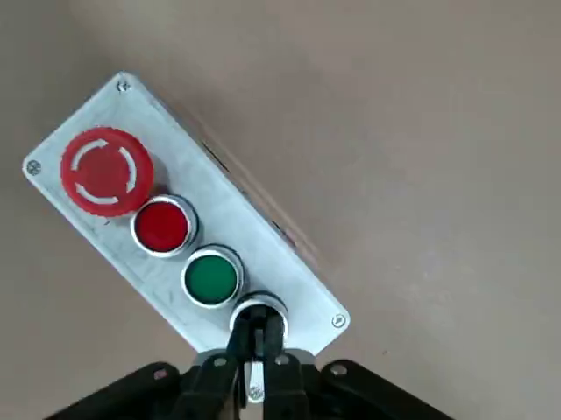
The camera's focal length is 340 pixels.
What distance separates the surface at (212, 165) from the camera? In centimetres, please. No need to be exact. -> 16 centimetres or so.
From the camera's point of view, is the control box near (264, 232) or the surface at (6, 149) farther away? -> Probably the surface at (6, 149).
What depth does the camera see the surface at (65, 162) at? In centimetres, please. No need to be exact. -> Roughly 15 centimetres from the viewpoint.
